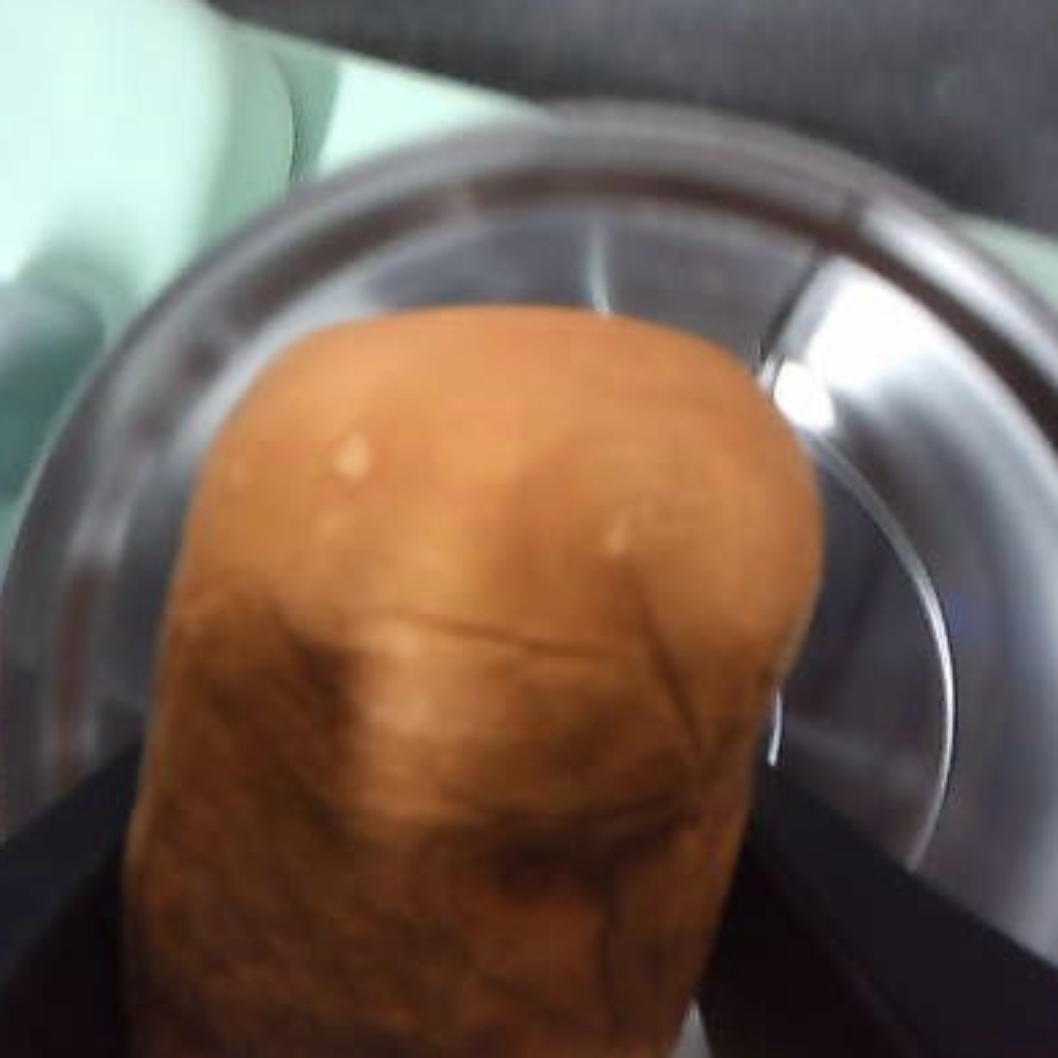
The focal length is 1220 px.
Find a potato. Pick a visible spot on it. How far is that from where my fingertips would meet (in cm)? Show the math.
Where the fingertips would meet: at (429, 752), depth: about 12.3 cm
Potato: at (466, 680), depth: about 7.4 cm
Forward = object depth - fingertip depth = 7.4 - 12.3 = -4.9 cm
Right of the fingertips: about 0.2 cm
Down from the fingertips: about -1.6 cm
Total distance = sqrt(forward^2 + right^2 + down^2) = sqrt((-4.9)^2 + 0.2^2 + (-1.6)^2) = 5.2 cm
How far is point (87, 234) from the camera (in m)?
0.209
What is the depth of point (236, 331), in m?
0.171
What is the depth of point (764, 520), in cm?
7.8
